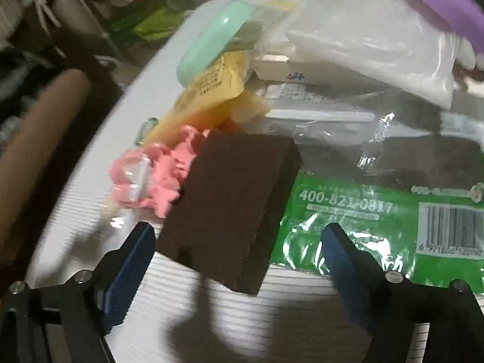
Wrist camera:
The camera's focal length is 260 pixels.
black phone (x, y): No black phone visible
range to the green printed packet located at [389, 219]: 130 mm
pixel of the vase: No vase visible
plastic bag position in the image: [368, 44]
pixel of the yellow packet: [217, 82]
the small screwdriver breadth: No small screwdriver in this image
